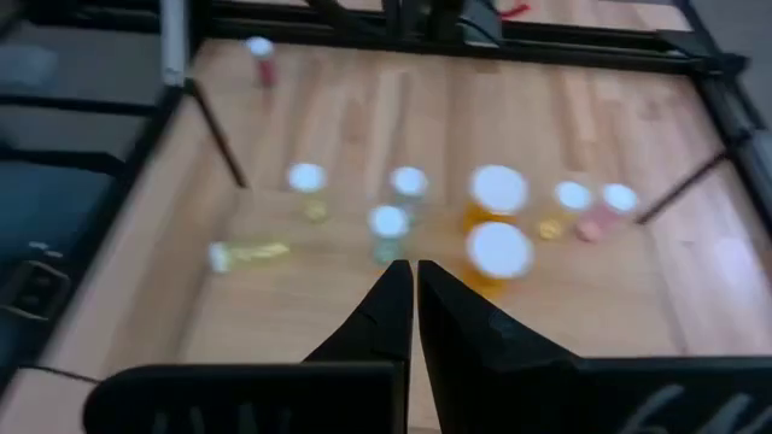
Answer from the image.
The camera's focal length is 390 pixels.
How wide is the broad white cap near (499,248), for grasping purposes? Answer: 4.8 centimeters
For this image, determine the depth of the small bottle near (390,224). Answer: 30.4 centimeters
